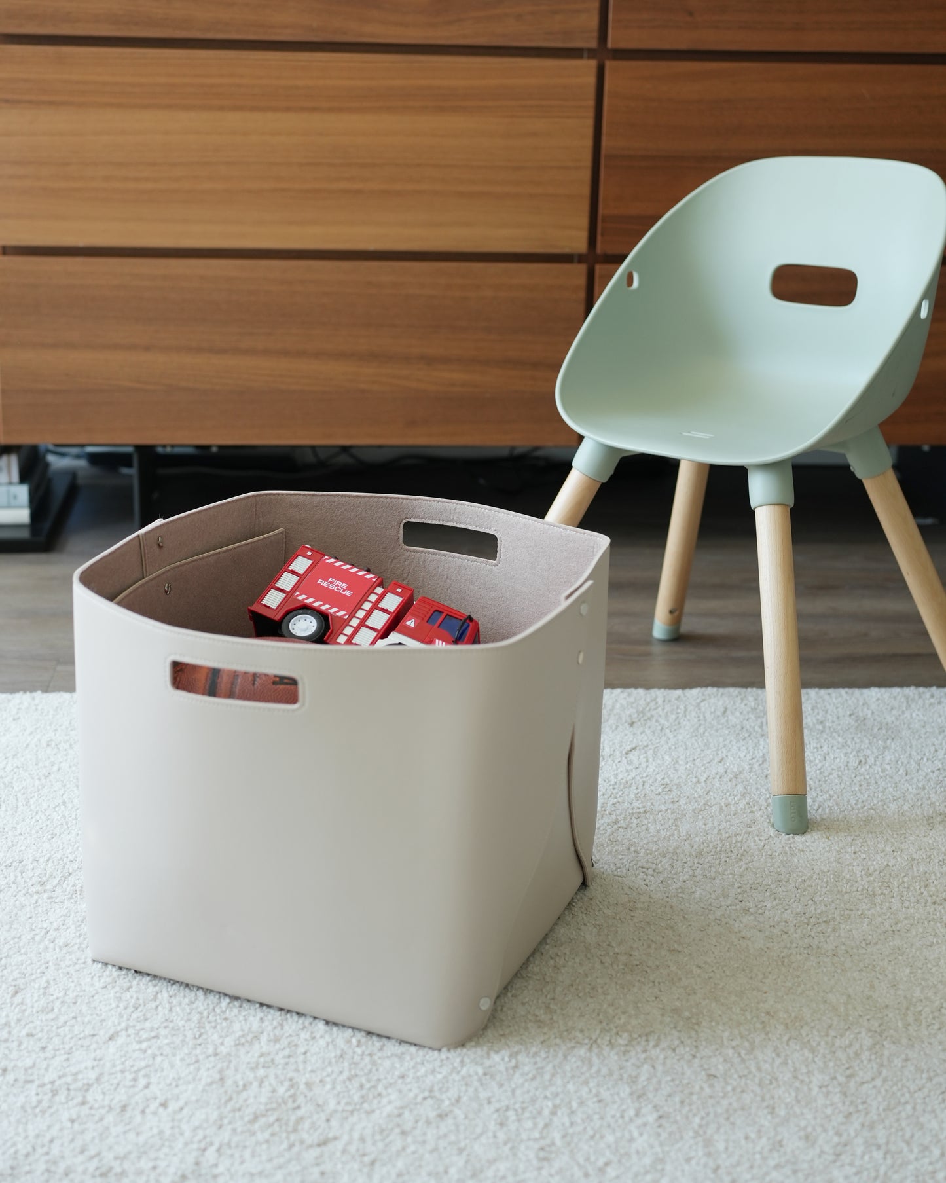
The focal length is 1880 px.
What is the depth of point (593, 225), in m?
2.06
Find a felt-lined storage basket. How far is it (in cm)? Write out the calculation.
Location: (338, 776)
Endpoints: (83, 809), (598, 719)
Apparent span = √((598 - 83)² + (809 - 719)²) = 523 px
Physical span ≈ 34.0 cm
Depth = focal length · physical span / apparent span = 1880 · 34.0 / 523 = 122.2 cm
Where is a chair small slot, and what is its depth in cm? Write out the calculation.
Location: (814, 285)
Endpoints: (771, 281), (856, 289)
Apparent span = √((856 - 771)² + (289 - 281)²) = 85 px
Physical span ≈ 9.5 cm
Depth = focal length · physical span / apparent span = 1880 · 9.5 / 85 = 210.1 cm
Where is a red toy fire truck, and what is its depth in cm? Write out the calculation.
Location: (353, 608)
Endpoints: (262, 592), (478, 630)
Apparent span = √((478 - 262)² + (630 - 592)²) = 219 px
Physical span ≈ 16.5 cm
Depth = focal length · physical span / apparent span = 1880 · 16.5 / 219 = 141.6 cm
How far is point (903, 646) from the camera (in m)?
1.88
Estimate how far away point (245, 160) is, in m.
2.00
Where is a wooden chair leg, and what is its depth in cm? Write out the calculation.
Location: (782, 668)
Endpoints: (772, 505), (791, 832)
Apparent span = √((791 - 772)² + (832 - 505)²) = 328 px
Physical span ≈ 25.9 cm
Depth = focal length · physical span / apparent span = 1880 · 25.9 / 328 = 148.5 cm
